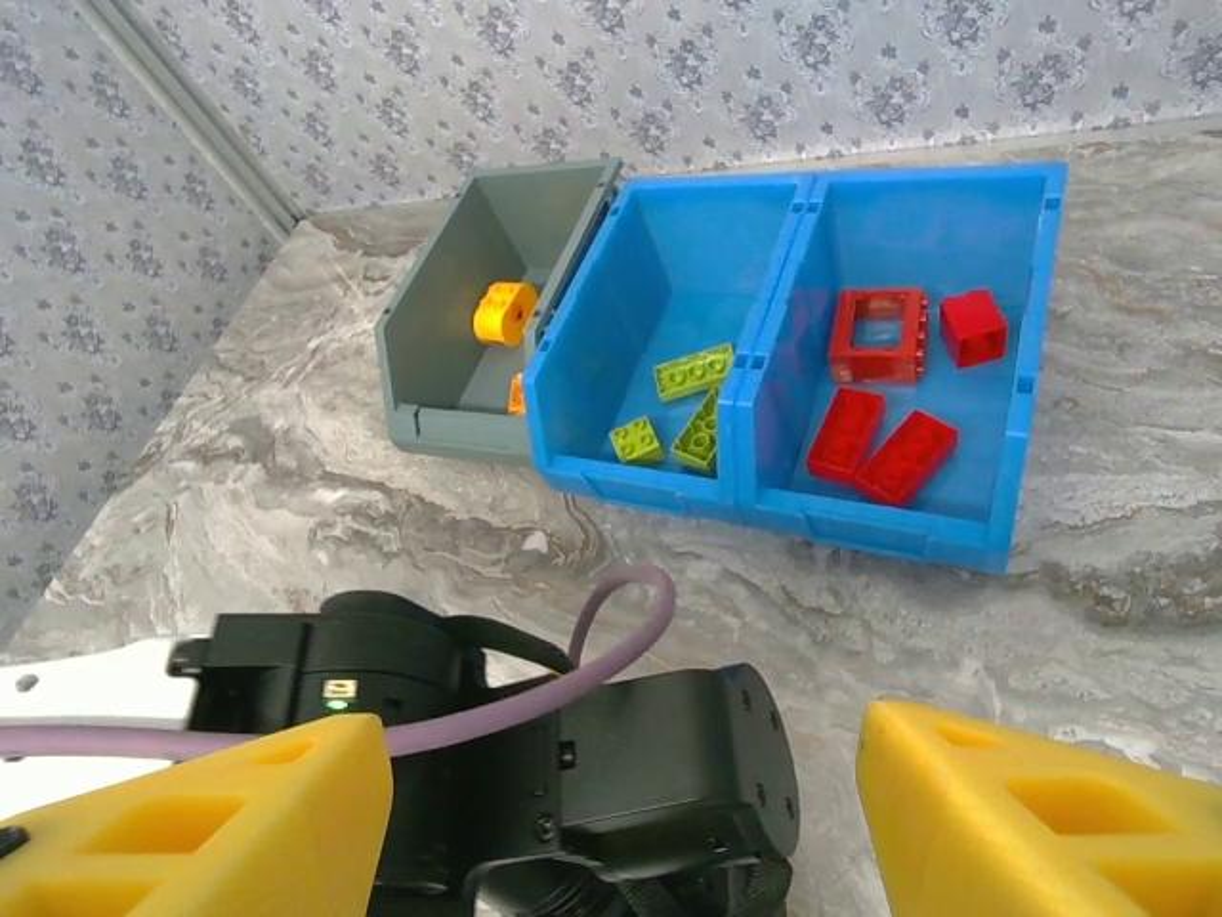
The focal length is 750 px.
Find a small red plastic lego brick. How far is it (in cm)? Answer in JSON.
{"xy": [923, 440], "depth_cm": 47.4}
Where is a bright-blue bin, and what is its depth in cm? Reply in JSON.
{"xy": [944, 230], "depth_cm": 50.0}
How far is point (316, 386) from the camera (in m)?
0.76
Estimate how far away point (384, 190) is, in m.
0.93
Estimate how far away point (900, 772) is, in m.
0.08
